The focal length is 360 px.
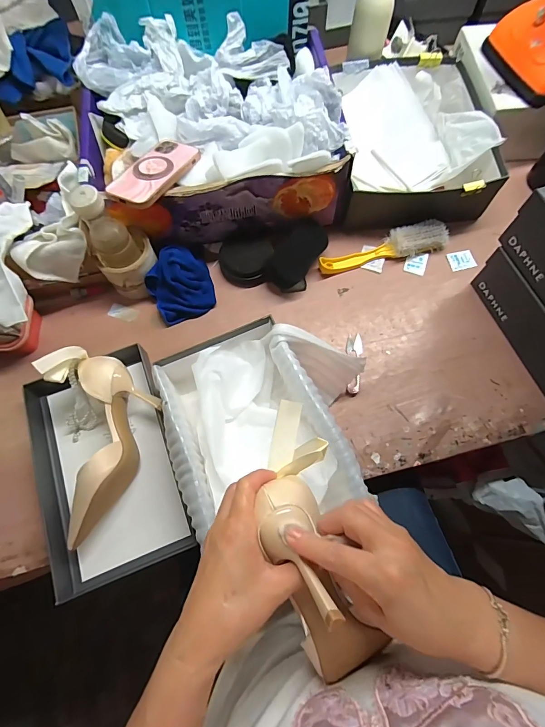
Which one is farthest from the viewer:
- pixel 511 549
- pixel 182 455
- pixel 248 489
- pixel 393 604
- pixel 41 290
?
pixel 511 549

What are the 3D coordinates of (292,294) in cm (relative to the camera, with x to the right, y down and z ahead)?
(3.4, -11.8, 62.8)

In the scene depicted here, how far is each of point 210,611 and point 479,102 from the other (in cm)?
84.9

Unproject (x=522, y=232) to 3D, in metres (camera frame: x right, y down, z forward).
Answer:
(0.338, -0.178, 0.493)

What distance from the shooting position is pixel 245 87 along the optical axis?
0.564 meters

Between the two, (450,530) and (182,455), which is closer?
(182,455)

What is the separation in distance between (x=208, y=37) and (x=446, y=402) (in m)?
0.700

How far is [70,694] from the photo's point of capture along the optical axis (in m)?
0.964

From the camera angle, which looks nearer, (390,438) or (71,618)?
(390,438)

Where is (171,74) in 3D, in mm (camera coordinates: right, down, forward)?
(-160, -458, 577)

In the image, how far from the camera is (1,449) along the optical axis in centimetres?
55.9

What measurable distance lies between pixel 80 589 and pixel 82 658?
77.5cm

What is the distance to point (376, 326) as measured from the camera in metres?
0.607

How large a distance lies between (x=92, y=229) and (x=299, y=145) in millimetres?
321

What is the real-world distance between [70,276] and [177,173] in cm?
23.3

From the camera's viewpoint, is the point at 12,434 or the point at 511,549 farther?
the point at 511,549

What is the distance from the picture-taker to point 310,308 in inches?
24.35

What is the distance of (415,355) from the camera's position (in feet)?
1.918

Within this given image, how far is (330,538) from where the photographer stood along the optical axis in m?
0.284

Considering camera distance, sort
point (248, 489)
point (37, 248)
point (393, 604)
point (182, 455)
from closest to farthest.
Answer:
1. point (393, 604)
2. point (248, 489)
3. point (182, 455)
4. point (37, 248)

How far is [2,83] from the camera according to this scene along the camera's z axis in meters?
0.615

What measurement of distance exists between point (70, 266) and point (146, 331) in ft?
0.480

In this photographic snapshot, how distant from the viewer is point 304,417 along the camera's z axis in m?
0.498
